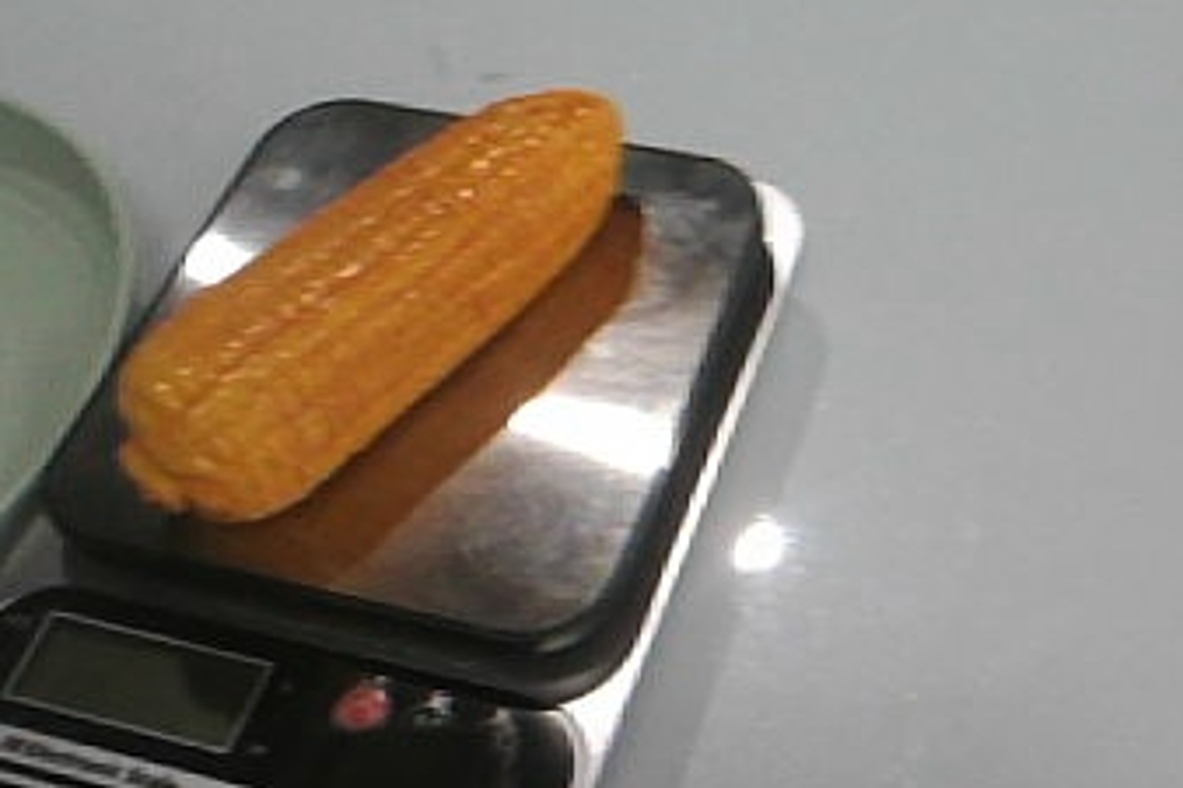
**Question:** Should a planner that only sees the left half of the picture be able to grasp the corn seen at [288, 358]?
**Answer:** Yes

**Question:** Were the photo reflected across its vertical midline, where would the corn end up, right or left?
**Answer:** Right

